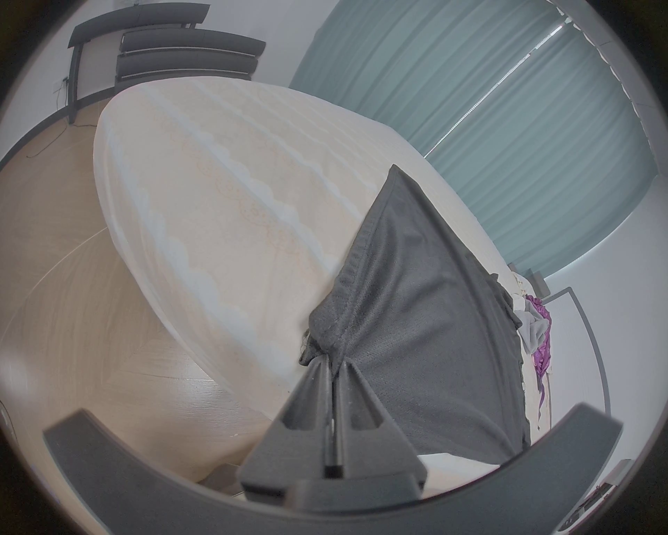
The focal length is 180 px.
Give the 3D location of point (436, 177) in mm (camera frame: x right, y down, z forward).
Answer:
(513, -449, 767)

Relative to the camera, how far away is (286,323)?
100 mm

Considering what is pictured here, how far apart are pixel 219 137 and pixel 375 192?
0.199m

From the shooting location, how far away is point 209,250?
0.307 feet

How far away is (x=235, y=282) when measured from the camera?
0.095 m

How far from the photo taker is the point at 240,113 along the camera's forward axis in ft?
0.567

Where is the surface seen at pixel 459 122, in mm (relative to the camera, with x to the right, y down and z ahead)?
(996, -1150, 998)

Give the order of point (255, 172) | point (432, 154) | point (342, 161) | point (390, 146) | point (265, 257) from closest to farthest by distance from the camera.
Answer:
point (265, 257)
point (255, 172)
point (342, 161)
point (390, 146)
point (432, 154)

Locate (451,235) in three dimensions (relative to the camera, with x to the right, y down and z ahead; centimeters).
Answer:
(22.2, -6.1, 30.0)

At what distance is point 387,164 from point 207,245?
38.6 centimetres

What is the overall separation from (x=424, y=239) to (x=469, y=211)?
99.6 cm

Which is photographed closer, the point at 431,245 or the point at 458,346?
the point at 458,346

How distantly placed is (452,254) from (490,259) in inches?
20.17

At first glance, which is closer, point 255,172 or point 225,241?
point 225,241

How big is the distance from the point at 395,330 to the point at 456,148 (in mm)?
1717

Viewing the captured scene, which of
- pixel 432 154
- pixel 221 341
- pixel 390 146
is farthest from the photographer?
pixel 432 154

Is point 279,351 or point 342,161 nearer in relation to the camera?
point 279,351

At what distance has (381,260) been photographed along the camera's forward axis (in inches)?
6.76

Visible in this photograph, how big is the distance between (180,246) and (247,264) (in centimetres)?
4.4

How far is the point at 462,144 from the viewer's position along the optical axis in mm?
1082

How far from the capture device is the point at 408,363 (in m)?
0.140

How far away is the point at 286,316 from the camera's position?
101mm

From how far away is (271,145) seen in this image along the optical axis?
0.167 m
